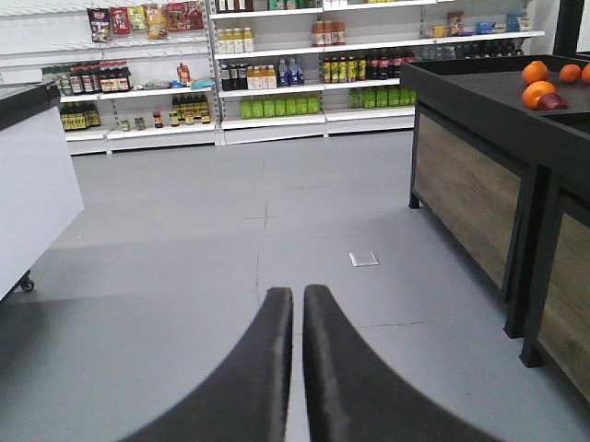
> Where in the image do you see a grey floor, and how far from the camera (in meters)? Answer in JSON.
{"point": [185, 239], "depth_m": 2.3}
